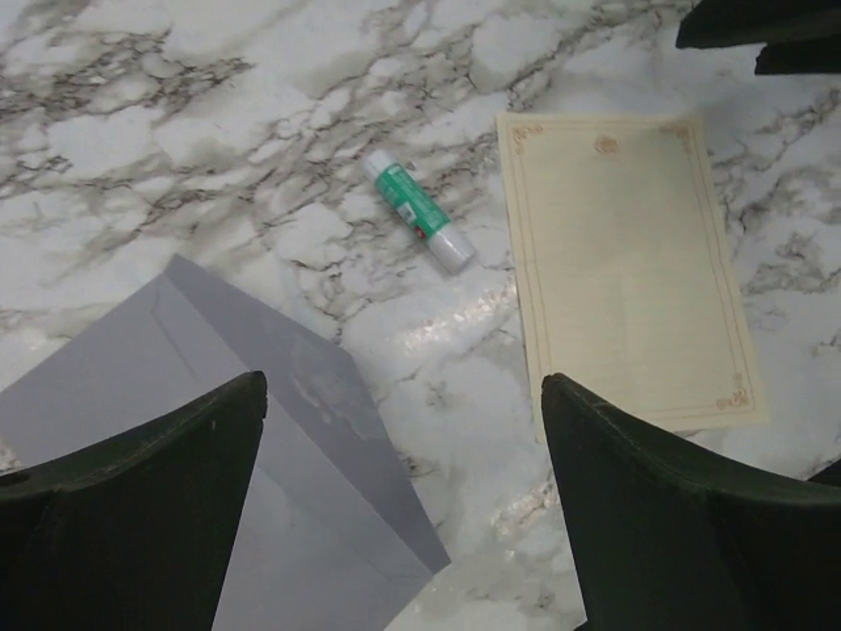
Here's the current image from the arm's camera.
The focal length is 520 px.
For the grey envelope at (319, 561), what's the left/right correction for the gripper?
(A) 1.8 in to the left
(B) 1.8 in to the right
A
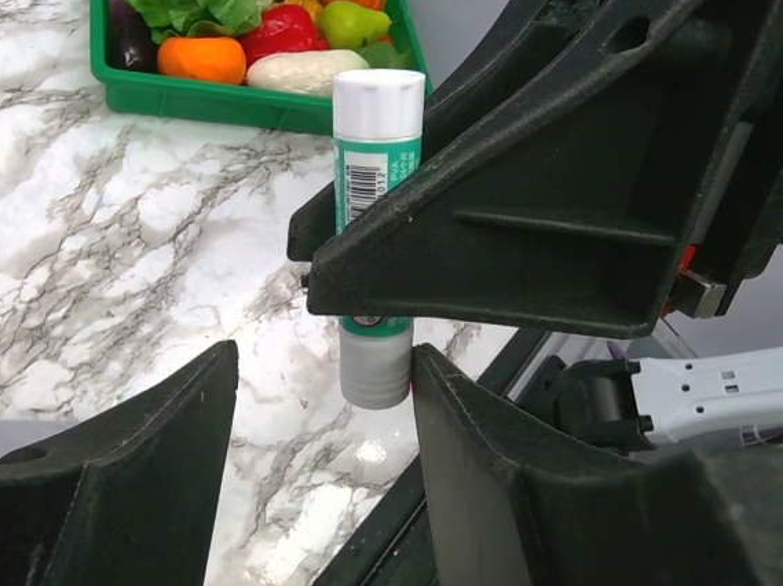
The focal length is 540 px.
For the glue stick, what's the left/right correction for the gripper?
0.5 in to the right
